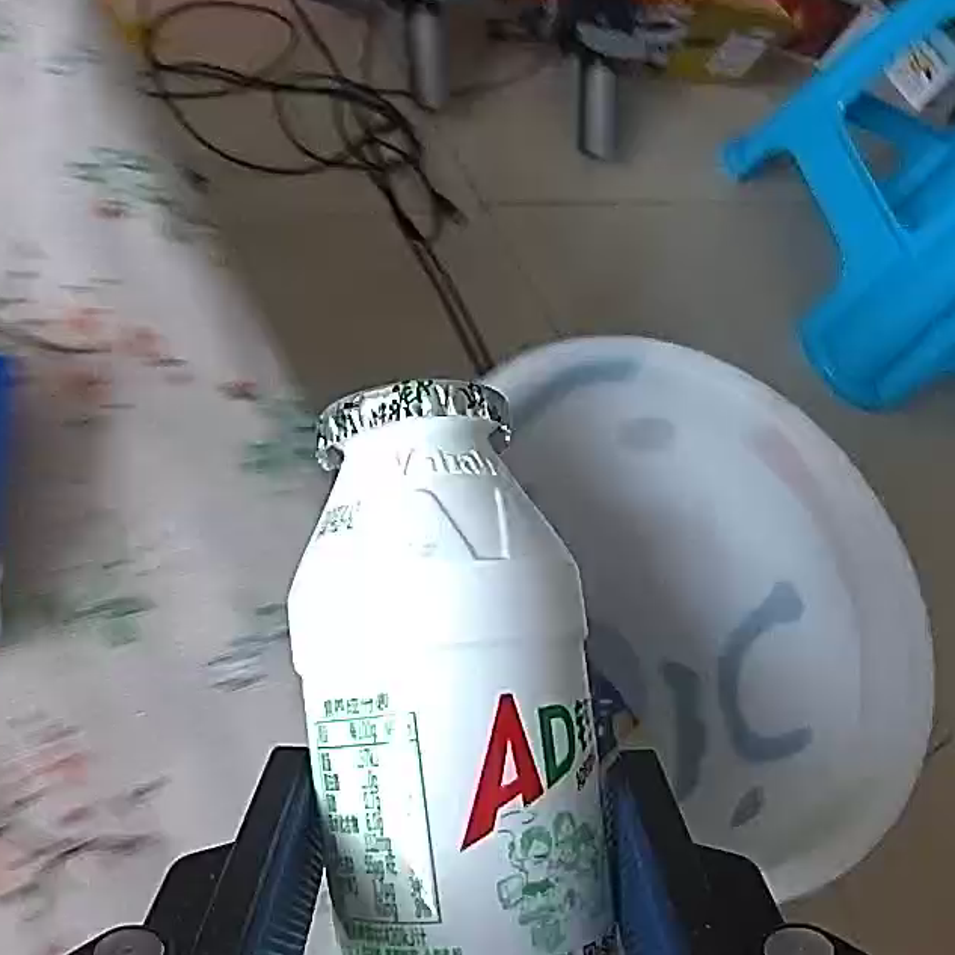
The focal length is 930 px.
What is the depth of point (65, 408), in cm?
20.5
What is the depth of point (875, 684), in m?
0.303
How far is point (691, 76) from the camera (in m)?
1.042
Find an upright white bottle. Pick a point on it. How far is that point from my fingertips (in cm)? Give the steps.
Where the fingertips would meet: pixel (470, 779), depth ≈ 13.1 cm
Upright white bottle: pixel (462, 821), depth ≈ 9.6 cm
Forward = object depth - fingertip depth = 9.6 - 13.1 = -3.5 cm
Right of the fingertips ≈ -0.1 cm
Down from the fingertips ≈ -0.4 cm
Total distance = √(forward² + right² + down²) = √((-3.5)² + (-0.1)² + (-0.4)²) = 3.5 cm
